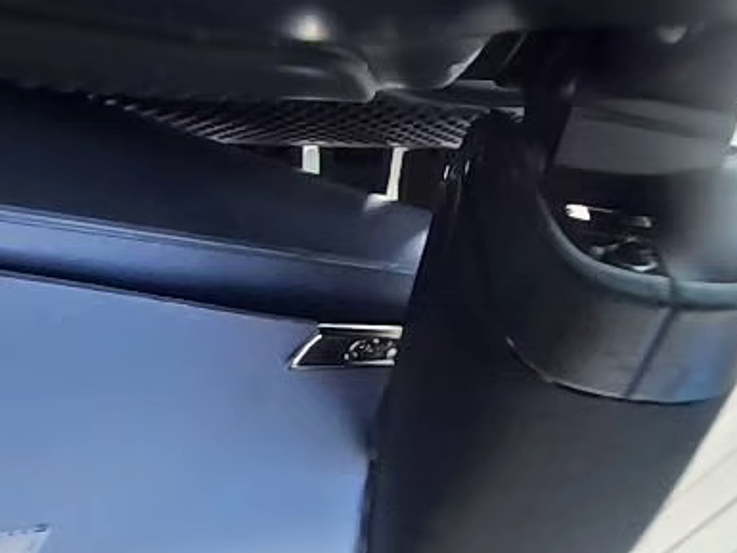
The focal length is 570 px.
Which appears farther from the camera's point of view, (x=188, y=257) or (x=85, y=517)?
(x=85, y=517)

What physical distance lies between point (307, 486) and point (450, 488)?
1.55 inches

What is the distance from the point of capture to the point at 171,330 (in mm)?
72

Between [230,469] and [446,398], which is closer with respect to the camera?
[446,398]

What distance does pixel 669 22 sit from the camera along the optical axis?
0.164 feet

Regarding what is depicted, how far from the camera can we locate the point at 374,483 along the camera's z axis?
0.076 metres

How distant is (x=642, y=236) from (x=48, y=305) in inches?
2.46

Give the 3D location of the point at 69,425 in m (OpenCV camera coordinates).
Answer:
(-0.041, 0.021, 0.077)

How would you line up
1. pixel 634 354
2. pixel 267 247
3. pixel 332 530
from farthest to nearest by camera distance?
pixel 332 530 > pixel 267 247 > pixel 634 354

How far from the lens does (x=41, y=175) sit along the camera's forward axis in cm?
6.7

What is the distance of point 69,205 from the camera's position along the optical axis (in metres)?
0.065

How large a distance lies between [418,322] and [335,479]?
46 millimetres

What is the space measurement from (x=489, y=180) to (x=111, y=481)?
0.072 metres

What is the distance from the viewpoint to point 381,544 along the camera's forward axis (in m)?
0.074

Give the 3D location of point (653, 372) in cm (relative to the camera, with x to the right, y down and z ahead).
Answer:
(2.5, 0.9, 5.1)

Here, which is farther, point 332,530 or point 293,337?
point 332,530

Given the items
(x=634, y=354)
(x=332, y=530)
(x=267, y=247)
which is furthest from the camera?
(x=332, y=530)

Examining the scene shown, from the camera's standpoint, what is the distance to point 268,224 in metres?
0.077

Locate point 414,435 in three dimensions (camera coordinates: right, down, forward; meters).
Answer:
(0.005, 0.018, 0.063)

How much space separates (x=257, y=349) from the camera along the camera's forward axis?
0.256ft

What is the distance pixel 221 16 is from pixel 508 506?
0.184 feet

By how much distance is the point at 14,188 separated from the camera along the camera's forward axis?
0.063m

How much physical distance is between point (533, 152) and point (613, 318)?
17 millimetres
